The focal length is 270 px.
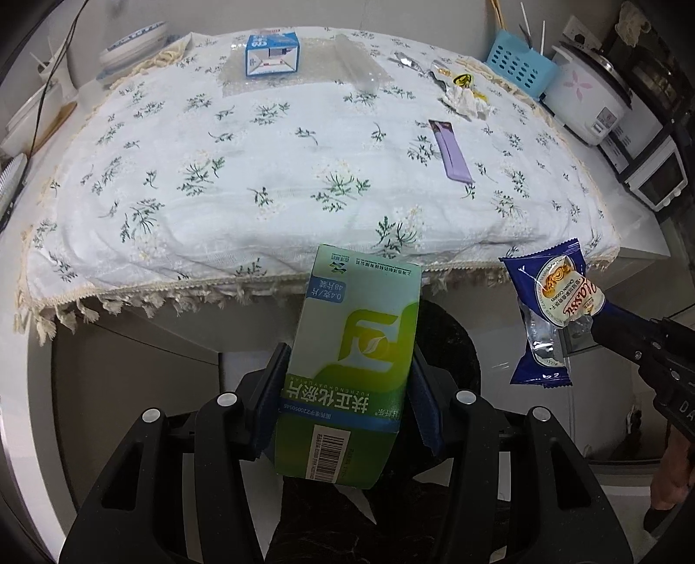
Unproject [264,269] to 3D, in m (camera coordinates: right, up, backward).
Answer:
(-0.059, 0.012, -0.192)

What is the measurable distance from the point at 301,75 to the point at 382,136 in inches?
6.24

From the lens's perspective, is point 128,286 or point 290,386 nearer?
point 290,386

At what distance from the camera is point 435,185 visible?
209 millimetres

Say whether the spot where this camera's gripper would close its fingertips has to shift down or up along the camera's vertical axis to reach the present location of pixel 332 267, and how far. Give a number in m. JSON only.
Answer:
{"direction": "up", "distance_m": 0.042}

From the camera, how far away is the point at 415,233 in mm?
191

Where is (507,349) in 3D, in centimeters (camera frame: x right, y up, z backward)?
(76.8, -30.3, -107.2)

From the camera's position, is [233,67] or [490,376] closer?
[233,67]

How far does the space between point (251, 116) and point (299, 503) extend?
71.6 centimetres

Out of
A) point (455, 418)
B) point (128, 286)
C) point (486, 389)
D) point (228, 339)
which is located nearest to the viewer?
point (455, 418)

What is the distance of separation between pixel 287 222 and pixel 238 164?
0.076 metres

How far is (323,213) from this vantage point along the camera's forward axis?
180 mm

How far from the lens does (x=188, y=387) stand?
1.798ft

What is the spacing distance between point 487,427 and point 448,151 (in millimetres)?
254

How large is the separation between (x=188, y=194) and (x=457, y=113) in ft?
1.069

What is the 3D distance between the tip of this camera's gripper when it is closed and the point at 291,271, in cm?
9.1

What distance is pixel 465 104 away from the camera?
0.841 feet

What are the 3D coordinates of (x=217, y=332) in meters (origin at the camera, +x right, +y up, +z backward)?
(-0.278, -0.104, -0.531)

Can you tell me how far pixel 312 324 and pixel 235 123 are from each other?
0.728 ft

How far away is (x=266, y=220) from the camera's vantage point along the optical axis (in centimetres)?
17.3

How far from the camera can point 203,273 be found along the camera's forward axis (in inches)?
7.14

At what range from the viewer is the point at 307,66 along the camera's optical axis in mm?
272

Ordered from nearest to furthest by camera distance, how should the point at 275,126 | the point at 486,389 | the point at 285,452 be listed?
the point at 285,452 → the point at 275,126 → the point at 486,389

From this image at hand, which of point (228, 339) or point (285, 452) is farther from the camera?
point (228, 339)

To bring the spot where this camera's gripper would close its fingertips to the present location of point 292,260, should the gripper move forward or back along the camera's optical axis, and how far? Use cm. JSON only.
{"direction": "forward", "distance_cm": 5.9}

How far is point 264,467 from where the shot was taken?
31.06 inches

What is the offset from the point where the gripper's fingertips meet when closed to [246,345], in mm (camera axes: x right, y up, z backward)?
(-289, -143, -603)
